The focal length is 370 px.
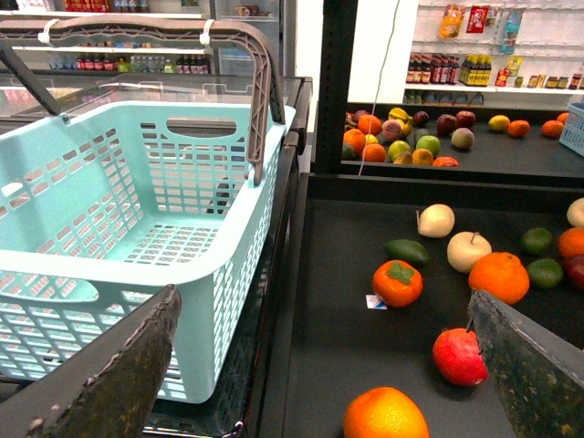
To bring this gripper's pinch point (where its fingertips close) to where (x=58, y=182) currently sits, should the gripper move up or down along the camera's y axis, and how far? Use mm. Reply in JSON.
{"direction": "up", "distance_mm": 72}

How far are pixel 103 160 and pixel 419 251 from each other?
58.8 cm

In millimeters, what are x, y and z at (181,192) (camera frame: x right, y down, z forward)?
(-171, -47, 565)

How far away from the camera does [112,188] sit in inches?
20.81

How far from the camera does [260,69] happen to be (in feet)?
0.948

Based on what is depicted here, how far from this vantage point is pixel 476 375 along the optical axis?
0.496 meters

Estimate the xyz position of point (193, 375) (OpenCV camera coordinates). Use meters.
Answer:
(-0.077, 0.120, 0.286)

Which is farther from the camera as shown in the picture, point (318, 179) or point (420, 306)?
point (318, 179)

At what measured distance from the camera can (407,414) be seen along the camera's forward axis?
0.411 metres

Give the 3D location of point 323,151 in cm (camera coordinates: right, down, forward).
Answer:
(8.6, -19.3, 97.3)

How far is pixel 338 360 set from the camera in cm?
56.2

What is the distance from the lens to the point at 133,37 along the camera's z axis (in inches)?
11.14

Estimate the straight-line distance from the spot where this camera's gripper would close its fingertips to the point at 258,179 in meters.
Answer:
0.198

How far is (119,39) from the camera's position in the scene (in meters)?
0.283

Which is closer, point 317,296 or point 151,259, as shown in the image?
point 151,259

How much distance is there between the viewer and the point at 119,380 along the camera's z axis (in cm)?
7.1

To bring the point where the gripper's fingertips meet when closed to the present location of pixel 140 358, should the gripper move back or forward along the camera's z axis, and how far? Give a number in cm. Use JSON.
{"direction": "back", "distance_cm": 2.3}

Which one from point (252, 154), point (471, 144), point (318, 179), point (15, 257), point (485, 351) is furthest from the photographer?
point (471, 144)

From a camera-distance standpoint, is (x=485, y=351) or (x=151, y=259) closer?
(x=485, y=351)

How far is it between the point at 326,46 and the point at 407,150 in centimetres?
52.5

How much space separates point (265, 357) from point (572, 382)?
1.272 feet

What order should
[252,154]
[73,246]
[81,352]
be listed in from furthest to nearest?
1. [73,246]
2. [252,154]
3. [81,352]

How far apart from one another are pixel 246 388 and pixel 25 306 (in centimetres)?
20.7

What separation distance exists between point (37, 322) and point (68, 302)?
0.043 meters

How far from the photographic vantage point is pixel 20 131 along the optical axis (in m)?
0.397

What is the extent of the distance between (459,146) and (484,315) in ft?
4.822

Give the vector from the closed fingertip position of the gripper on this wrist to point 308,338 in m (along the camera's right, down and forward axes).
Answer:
(0.020, 0.169, 0.496)
